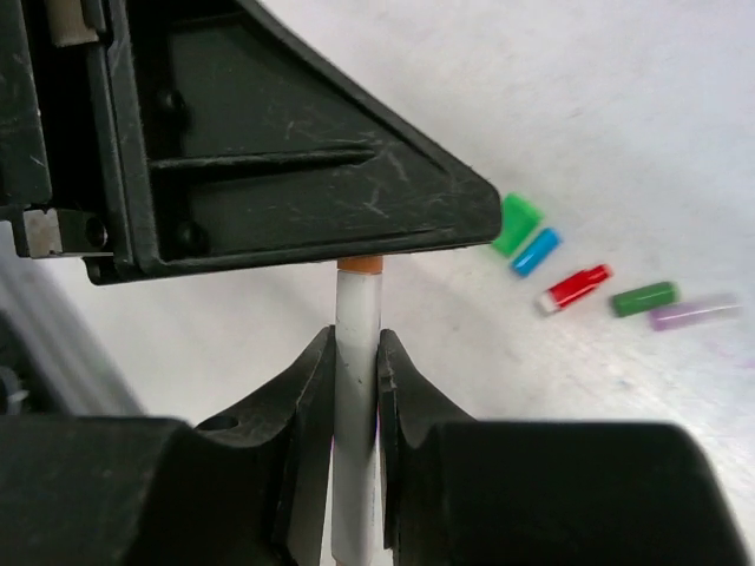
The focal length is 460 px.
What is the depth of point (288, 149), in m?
0.108
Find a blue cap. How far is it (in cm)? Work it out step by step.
Location: (546, 242)
Endpoints: (515, 272), (555, 232)
Size in pixels = √((555 - 515)² + (272 - 232)²) = 57 px
Real size ≈ 3.2 cm
Distance from the camera = focal length × real size / size in pixels = 460 × 3.2 / 57 = 25.8 cm
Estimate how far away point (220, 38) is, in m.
0.106
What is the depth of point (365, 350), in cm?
12.8
